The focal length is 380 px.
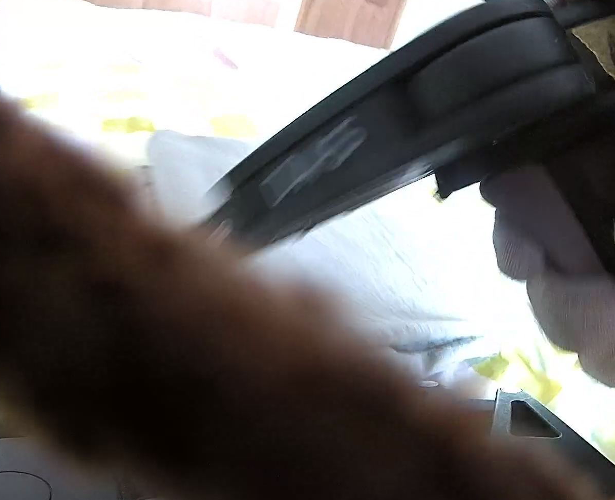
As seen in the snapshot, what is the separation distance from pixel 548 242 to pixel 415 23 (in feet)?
11.581

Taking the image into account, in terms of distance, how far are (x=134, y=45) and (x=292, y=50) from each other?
386 mm

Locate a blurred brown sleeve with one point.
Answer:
(118,279)

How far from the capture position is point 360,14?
2.747 meters

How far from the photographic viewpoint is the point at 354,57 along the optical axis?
976 mm

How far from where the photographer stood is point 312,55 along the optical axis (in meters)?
0.849

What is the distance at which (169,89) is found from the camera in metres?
0.447

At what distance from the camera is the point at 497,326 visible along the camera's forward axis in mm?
244

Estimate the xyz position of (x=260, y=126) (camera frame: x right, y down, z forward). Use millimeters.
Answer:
(-49, -134, 399)

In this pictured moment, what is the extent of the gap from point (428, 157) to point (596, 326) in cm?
7.5

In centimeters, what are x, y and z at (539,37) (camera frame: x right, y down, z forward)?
(4.1, -3.7, 5.0)

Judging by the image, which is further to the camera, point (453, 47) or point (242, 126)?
point (242, 126)

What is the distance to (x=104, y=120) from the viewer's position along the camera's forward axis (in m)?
0.333

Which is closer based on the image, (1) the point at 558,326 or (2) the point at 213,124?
(1) the point at 558,326

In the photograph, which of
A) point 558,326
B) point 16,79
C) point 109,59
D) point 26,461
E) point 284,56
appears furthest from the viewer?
point 284,56

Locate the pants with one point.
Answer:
[374,269]

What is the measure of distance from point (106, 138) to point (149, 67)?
0.282 m

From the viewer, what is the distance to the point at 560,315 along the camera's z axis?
0.099m

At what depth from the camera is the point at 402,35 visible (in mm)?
2985
